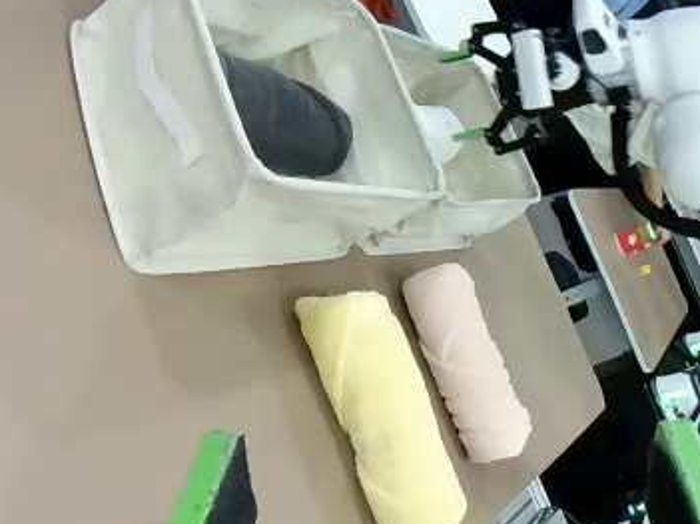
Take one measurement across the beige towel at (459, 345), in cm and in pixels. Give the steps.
Real size ≈ 21.6 cm
Endpoints: (428, 270), (507, 459)
Size in the image = √((507 - 428)² + (459 - 270)²) = 205 px
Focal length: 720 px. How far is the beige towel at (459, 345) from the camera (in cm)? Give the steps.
Distance from the camera = focal length × real size / size in the image = 720 × 21.6 / 205 = 75.9 cm
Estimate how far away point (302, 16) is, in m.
0.651
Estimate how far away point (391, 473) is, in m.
0.560
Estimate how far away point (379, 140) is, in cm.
69.5
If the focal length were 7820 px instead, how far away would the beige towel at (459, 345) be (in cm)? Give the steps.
Distance from the camera = focal length × real size / size in the image = 7820 × 21.6 / 205 = 824.0 cm
